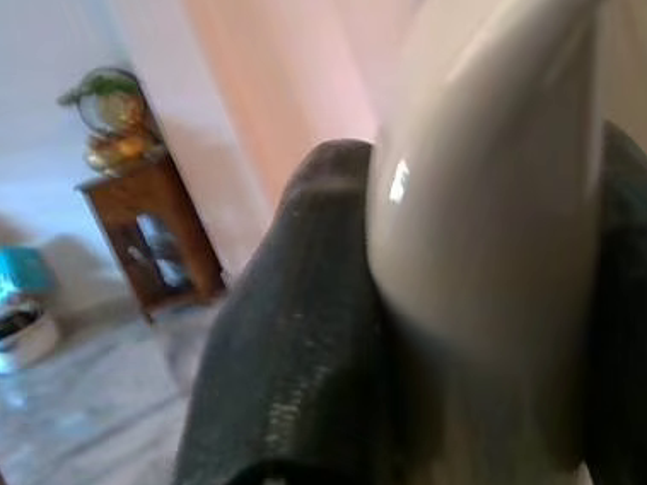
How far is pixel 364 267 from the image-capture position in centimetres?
6.6

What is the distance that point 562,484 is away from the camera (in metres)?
0.074

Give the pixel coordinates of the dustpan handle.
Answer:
(553,58)

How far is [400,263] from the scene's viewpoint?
0.207 ft

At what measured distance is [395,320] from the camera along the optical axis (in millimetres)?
66

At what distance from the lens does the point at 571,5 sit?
84 millimetres
